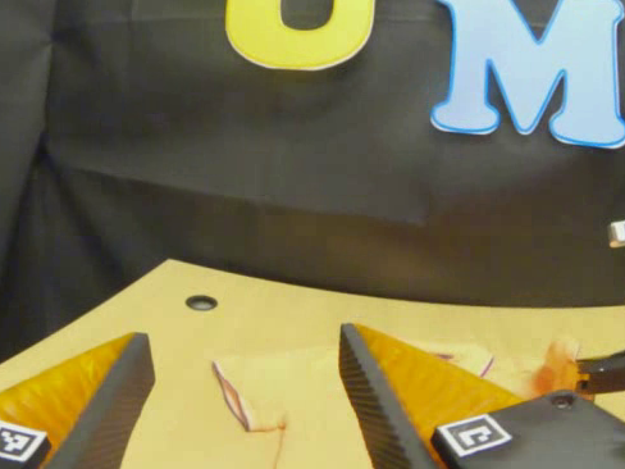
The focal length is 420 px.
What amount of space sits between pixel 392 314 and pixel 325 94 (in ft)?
1.633

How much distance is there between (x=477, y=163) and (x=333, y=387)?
50.6 cm

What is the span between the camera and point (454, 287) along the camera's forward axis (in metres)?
0.803

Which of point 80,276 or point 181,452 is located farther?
point 80,276

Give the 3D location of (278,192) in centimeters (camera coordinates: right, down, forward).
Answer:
(-6.7, -9.4, 81.0)

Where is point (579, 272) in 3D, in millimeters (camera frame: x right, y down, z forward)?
(571, 124, 742)

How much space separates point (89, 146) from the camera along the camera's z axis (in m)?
0.869

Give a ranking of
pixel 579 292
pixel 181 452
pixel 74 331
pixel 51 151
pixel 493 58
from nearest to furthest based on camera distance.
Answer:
pixel 181 452, pixel 74 331, pixel 493 58, pixel 579 292, pixel 51 151

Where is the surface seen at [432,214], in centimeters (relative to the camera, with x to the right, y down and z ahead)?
(23.0, -3.6, 76.6)

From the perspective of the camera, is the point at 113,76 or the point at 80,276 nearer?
the point at 113,76

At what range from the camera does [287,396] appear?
52.1 centimetres

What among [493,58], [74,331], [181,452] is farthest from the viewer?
[493,58]

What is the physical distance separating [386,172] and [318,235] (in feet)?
0.635

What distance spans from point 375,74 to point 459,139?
0.690 ft

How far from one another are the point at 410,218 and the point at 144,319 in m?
0.524

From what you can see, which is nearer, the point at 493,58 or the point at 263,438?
the point at 263,438

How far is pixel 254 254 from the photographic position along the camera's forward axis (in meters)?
0.859

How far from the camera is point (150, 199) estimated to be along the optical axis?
867 mm

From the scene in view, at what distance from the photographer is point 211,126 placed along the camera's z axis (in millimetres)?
800

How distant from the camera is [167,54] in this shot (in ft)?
2.560

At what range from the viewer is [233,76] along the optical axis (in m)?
0.766

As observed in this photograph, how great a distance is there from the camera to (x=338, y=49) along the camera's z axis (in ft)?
2.361

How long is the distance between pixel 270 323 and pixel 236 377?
0.562 feet
